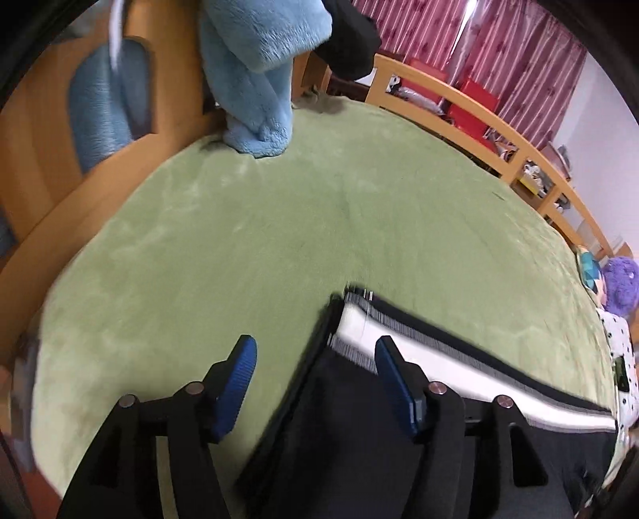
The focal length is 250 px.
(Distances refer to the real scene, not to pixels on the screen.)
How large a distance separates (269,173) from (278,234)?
139mm

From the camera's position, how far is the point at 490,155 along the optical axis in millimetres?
721

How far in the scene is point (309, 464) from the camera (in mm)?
141

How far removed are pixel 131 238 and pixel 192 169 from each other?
0.495 ft

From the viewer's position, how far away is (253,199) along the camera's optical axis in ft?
1.007

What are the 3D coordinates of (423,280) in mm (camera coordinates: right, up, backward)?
(139, -4, -297)

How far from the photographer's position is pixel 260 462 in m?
0.136

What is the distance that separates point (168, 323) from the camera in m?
0.180

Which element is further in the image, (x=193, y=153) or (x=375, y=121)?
(x=375, y=121)

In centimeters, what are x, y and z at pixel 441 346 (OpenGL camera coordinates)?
(11.9, -6.5, -20.5)

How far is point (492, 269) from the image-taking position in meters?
0.369

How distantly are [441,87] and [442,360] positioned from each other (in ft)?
3.084

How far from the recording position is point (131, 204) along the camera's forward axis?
0.784 ft

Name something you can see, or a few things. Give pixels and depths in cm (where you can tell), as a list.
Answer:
- green bedspread (240, 240): 25.9 cm
- red curtains (519, 48)

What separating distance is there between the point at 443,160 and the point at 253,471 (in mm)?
854

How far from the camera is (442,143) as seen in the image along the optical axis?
0.728 meters

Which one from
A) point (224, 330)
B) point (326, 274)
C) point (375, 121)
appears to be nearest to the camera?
point (224, 330)

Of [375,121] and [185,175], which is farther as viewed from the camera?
[375,121]
